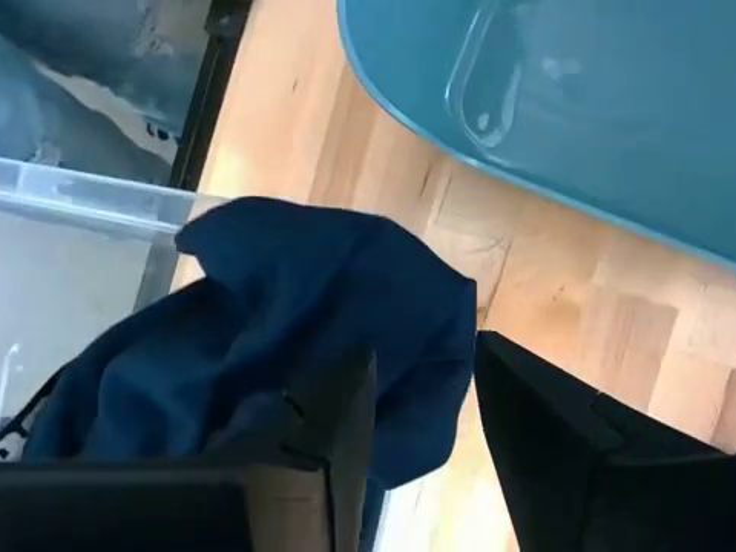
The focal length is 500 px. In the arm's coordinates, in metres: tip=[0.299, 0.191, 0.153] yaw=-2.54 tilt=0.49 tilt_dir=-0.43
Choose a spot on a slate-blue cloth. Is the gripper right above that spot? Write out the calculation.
Slate-blue cloth: at (273, 262)
Spot straight below the gripper: (488, 327)
Gap right in the picture ~ -0.050 m
Gap up in the picture ~ 0.024 m
Picture right, in the arm's axes = (cos(yaw), sin(yaw)) = (cos(-2.54), sin(-2.54)) = (-0.824, -0.566)
Picture up, in the arm's axes = (-sin(yaw), cos(yaw)) = (0.566, -0.824)
Move = gap right * picture right + gap up * picture up = -0.050 * (-0.824, -0.566) + 0.024 * (0.566, -0.824) = (0.055, 0.009) m
New position = tip + move = (0.299, 0.191) + (0.055, 0.009) = (0.354, 0.200) m
Distance to move = sqrt(0.055**2 + 0.009**2) = 0.056 m
Lined up (within 0.02 m)? 0.056 >= 0.02, so no
